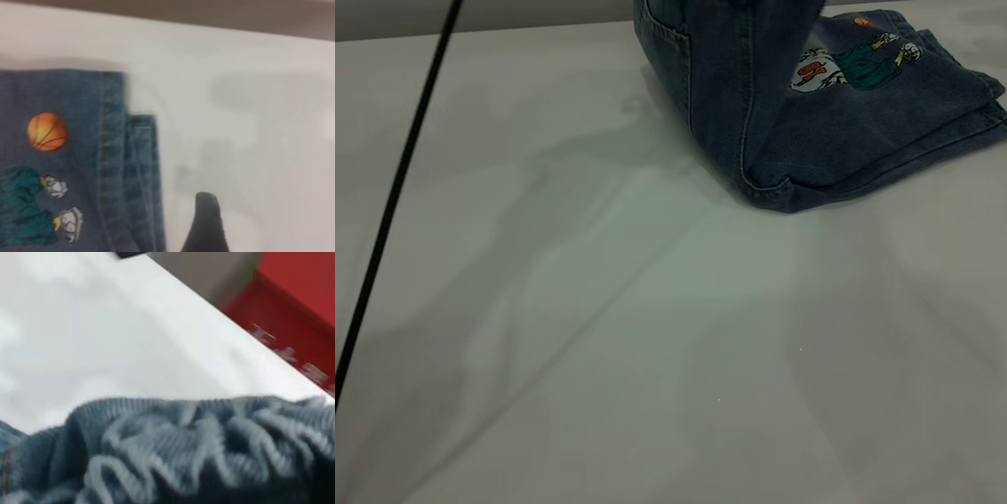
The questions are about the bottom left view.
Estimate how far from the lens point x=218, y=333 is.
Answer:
About 58.9 centimetres.
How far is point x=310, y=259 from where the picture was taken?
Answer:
About 126.7 centimetres.
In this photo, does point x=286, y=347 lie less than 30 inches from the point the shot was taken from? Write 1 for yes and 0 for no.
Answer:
0
